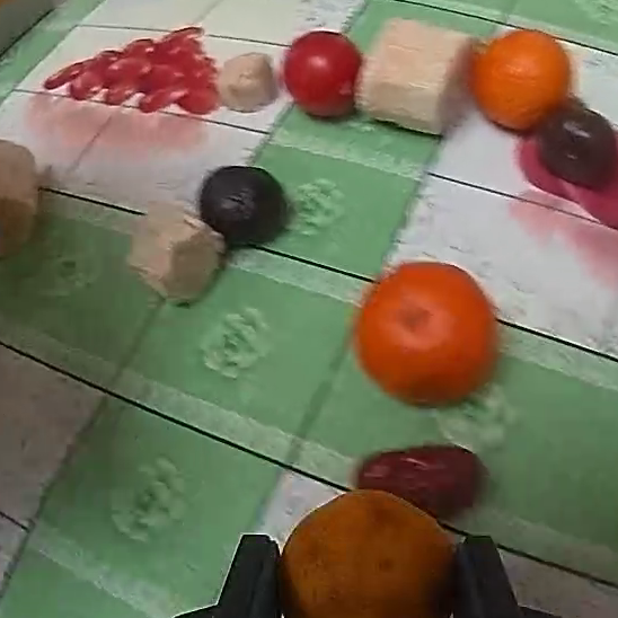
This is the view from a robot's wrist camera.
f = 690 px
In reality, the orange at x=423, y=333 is 3 centimeters wide.
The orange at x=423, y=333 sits 16 centimeters from the camera.
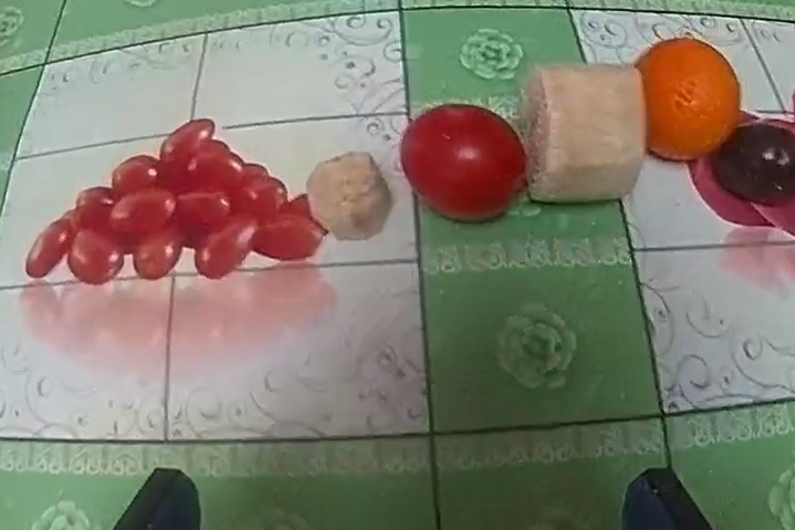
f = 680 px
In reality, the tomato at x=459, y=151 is 3 centimeters wide.
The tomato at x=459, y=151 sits 16 centimeters from the camera.
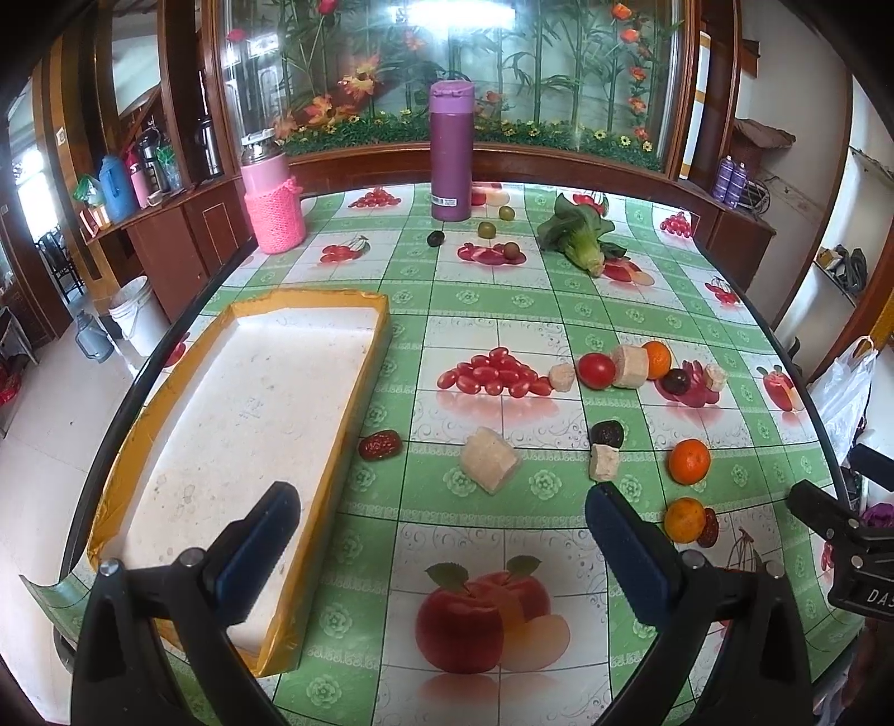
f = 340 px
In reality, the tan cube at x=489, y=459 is 4 centimeters wide.
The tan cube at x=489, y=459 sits 20 centimeters from the camera.
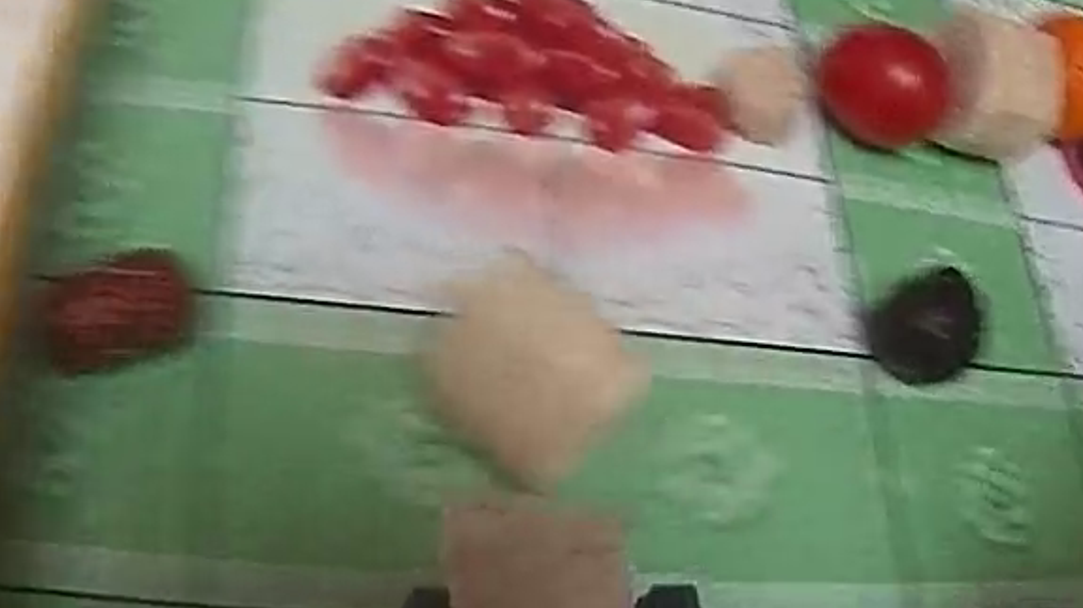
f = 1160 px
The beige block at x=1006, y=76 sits 26 centimeters from the camera.
